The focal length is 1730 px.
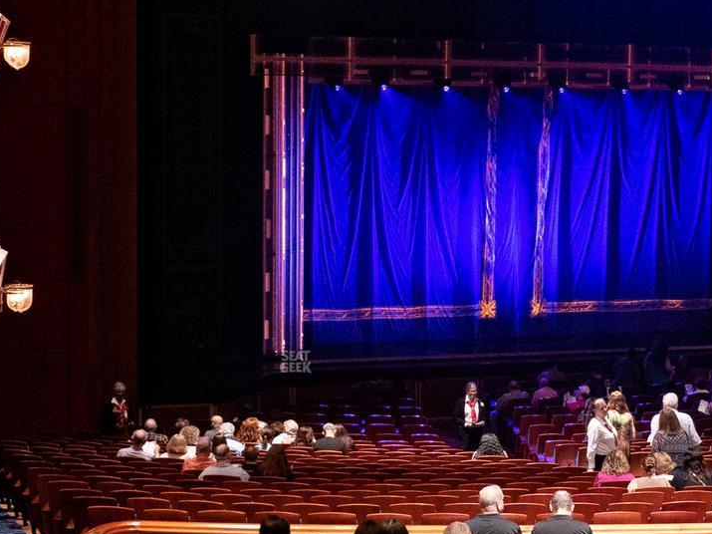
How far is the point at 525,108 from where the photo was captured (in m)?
24.0

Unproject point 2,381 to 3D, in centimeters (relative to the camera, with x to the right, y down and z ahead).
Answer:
(-398, 130, 2022)

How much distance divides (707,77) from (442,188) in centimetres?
394

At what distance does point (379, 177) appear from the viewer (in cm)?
2389

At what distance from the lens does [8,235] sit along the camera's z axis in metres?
20.2

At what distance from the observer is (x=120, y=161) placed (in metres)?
20.3

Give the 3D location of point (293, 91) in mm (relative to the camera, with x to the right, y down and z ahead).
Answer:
(-774, -2226, 22172)

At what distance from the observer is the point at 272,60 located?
21679mm

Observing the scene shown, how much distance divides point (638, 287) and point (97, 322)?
8193 millimetres

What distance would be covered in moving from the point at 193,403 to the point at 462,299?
4853 mm

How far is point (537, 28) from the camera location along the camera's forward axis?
2282cm

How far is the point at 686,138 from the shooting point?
978 inches

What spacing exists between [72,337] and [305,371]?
3.09 m

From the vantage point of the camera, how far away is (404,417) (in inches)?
828

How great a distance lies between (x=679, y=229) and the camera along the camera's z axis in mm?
24791

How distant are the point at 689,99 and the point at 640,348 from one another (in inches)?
158

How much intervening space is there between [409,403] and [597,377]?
2.44m

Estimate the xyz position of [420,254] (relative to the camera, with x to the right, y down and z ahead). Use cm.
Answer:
(90, -17, 2393)
